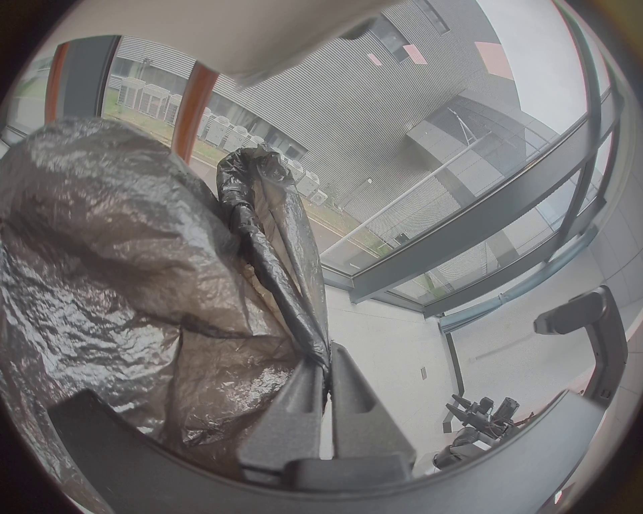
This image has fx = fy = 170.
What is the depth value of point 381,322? From the lens, point 381,322 is about 122.9cm away.
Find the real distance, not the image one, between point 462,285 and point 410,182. A straight line from point 462,285 to point 410,182 would be 176.2cm long.
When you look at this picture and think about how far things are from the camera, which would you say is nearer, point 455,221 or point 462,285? Checking point 455,221 against point 462,285, the one with less depth is point 455,221.
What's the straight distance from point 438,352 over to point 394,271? In the real scene, point 438,352 and point 394,271 are separated by 181.7cm, point to point.
